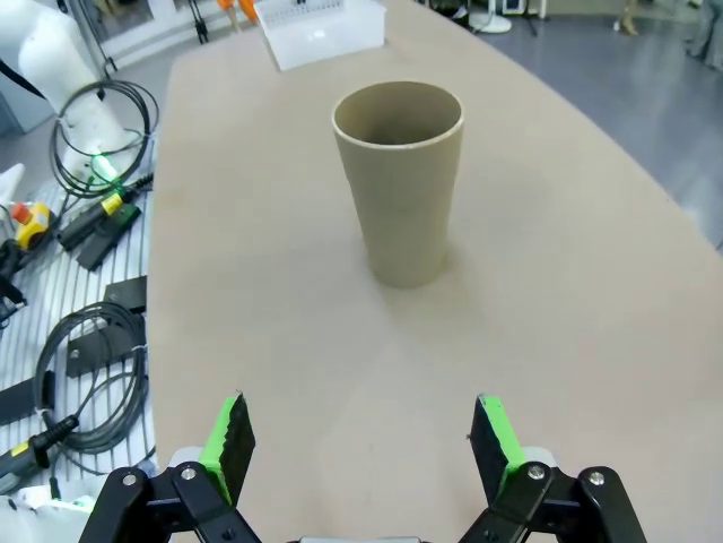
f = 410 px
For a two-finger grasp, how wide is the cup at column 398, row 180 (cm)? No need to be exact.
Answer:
8
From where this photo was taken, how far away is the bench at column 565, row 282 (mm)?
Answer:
342
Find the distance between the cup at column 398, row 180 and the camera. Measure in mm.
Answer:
249
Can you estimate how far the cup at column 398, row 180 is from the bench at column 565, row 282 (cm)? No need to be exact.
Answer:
20
